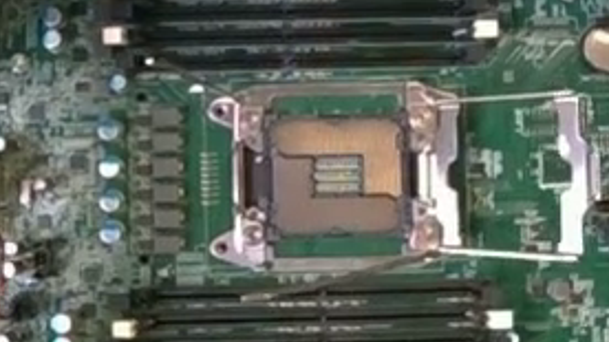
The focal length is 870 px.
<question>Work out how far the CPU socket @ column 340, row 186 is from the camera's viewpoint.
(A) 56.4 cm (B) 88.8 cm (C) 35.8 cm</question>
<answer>C</answer>
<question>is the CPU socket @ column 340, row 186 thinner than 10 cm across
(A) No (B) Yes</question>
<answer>B</answer>
